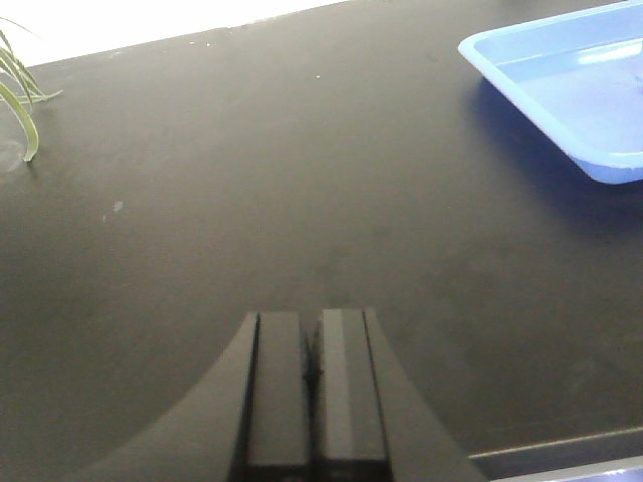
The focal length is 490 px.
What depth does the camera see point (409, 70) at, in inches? Approximately 20.6 in.
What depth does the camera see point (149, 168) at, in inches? Approximately 18.0 in.
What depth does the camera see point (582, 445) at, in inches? Approximately 8.1 in.
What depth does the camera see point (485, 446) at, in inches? Approximately 8.3 in.
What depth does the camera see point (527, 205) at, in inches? Approximately 12.7 in.
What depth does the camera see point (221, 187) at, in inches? Approximately 16.1 in.
